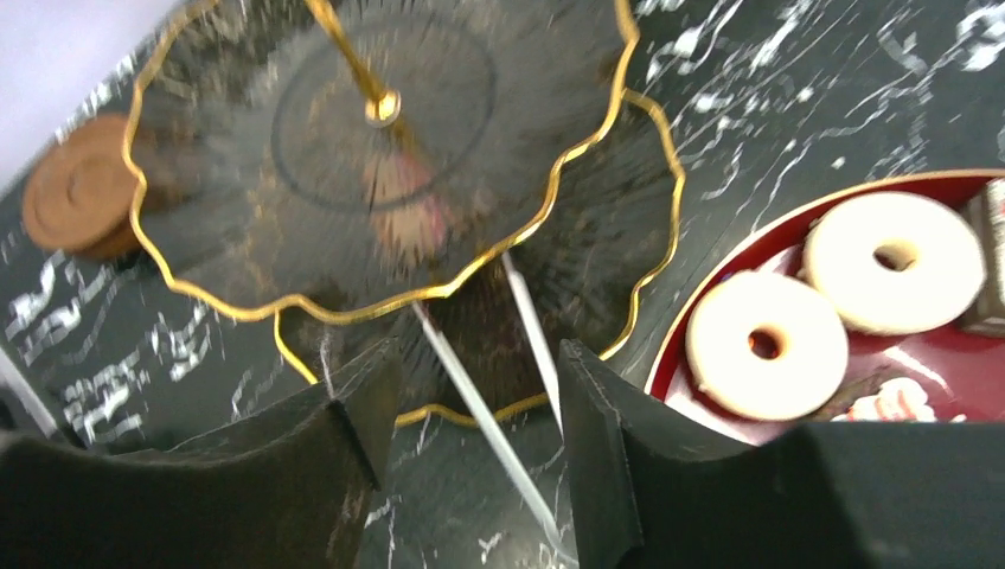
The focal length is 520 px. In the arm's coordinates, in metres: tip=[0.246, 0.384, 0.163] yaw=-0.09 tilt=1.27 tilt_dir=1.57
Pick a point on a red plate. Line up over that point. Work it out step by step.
Red plate: at (951, 360)
Spot straight below the gripper: (554, 417)
Offset right in the picture ≈ 0.189 m
Offset up in the picture ≈ 0.016 m
Picture right, in the arm's axes = (cos(yaw), sin(yaw)) = (cos(-0.09), sin(-0.09)) = (0.996, -0.090)
Picture up, in the arm's axes = (-sin(yaw), cos(yaw)) = (0.090, 0.996)
Move = offset right * picture right + offset up * picture up = 0.189 * (0.996, -0.090) + 0.016 * (0.090, 0.996) = (0.190, -0.001) m
Goal = tip + move = (0.246, 0.384) + (0.190, -0.001) = (0.436, 0.383) m
Distance to move = sqrt(0.190^2 + (-0.001)^2) = 0.190 m
Lined up before the move (within 0.02 m)? 0.190 >= 0.02, so no
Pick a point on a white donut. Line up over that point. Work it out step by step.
White donut: at (773, 390)
Spot straight below the gripper: (554, 417)
Offset right in the picture ≈ 0.103 m
Offset up in the picture ≈ 0.002 m
Picture right, in the arm's axes = (cos(yaw), sin(yaw)) = (cos(-0.09), sin(-0.09)) = (0.996, -0.090)
Picture up, in the arm's axes = (-sin(yaw), cos(yaw)) = (0.090, 0.996)
Move = offset right * picture right + offset up * picture up = 0.103 * (0.996, -0.090) + 0.002 * (0.090, 0.996) = (0.103, -0.007) m
Goal = tip + move = (0.246, 0.384) + (0.103, -0.007) = (0.349, 0.377) m
Distance to move = sqrt(0.103^2 + (-0.007)^2) = 0.103 m
Lined up before the move (within 0.02 m)? 0.103 >= 0.02, so no
